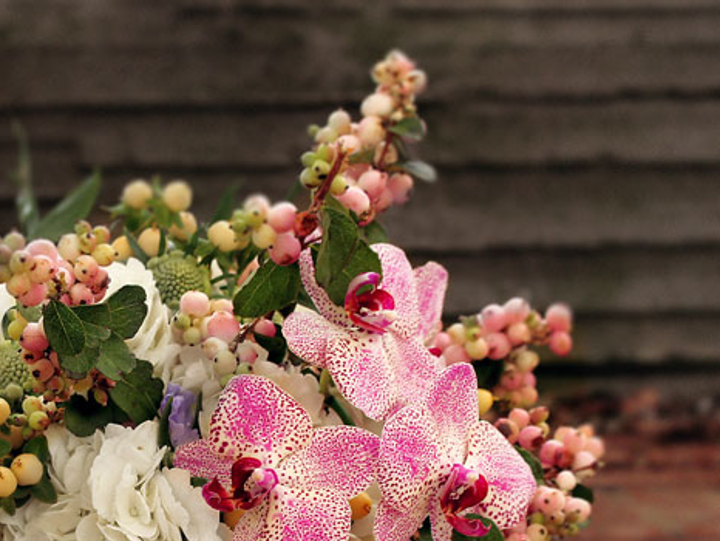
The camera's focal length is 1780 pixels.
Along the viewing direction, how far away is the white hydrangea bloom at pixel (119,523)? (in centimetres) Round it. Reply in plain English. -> The camera is 84 centimeters from the white hydrangea bloom at pixel (119,523).
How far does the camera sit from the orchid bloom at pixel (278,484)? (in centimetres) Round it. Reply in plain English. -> Depth: 82 centimeters.
